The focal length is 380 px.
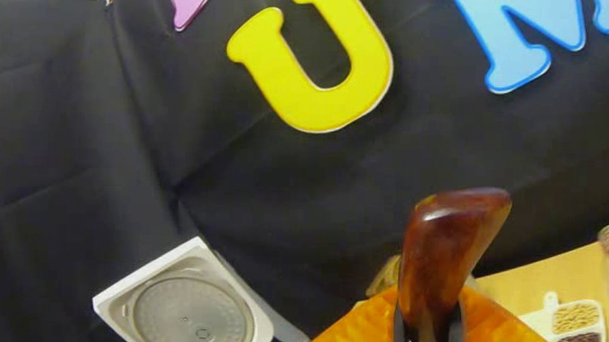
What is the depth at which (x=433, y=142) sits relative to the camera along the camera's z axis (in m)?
0.620

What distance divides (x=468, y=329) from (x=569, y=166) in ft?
1.839

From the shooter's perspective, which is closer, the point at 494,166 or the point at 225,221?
the point at 494,166

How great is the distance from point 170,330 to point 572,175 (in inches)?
27.95

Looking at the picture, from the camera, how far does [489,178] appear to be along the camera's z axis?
59.1cm

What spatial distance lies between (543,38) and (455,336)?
0.548m

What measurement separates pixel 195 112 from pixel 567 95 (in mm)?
822

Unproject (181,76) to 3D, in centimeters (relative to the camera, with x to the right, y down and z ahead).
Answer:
(-33.1, -25.6, 90.2)

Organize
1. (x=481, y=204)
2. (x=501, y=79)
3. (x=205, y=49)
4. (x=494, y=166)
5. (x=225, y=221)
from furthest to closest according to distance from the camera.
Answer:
(x=225, y=221) → (x=205, y=49) → (x=494, y=166) → (x=501, y=79) → (x=481, y=204)

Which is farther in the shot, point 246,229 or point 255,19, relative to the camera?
point 246,229

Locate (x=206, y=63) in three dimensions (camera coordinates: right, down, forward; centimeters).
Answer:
(-24.3, -27.1, 83.1)

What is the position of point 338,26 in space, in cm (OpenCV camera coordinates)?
(4.9, -29.0, 62.1)

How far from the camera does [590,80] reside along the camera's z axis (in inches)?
16.77

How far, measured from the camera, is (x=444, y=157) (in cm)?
62.1

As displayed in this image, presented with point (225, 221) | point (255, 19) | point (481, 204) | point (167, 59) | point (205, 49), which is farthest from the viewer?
point (225, 221)

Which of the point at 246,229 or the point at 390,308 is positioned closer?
the point at 390,308

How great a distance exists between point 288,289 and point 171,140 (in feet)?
1.873

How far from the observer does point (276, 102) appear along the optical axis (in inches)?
30.07

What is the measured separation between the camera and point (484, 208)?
8.1cm

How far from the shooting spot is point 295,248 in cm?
93.2

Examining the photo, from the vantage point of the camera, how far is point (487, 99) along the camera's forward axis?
0.536 metres

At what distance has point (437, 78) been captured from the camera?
22.37 inches

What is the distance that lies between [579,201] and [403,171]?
1.084ft
